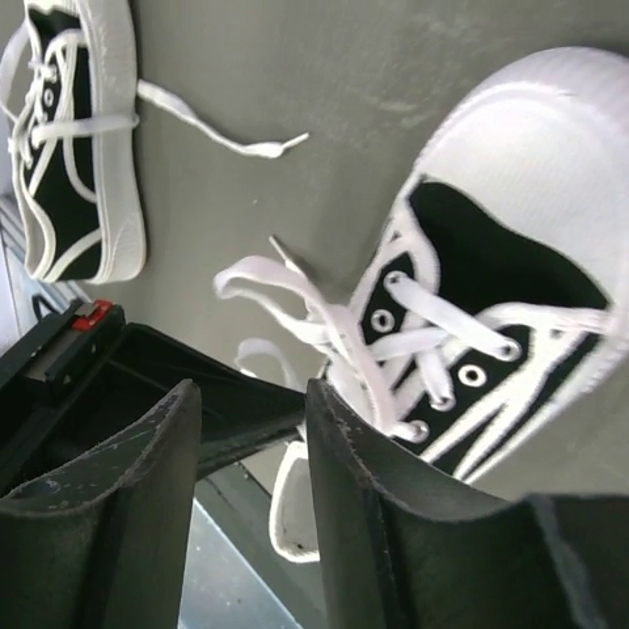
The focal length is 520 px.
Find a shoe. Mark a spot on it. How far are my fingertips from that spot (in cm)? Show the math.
Where the fingertips would meet: at (253, 388), depth: about 14.9 cm
Shoe: at (526, 265), depth: about 16.8 cm
Forward = object depth - fingertip depth = 16.8 - 14.9 = 1.9 cm
Right of the fingertips: about 8.9 cm
Down from the fingertips: about -3.8 cm
Total distance = sqrt(forward^2 + right^2 + down^2) = sqrt(1.9^2 + 8.9^2 + (-3.8)^2) = 9.9 cm
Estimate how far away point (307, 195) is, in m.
0.28
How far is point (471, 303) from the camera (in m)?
0.18
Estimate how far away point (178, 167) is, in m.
0.35
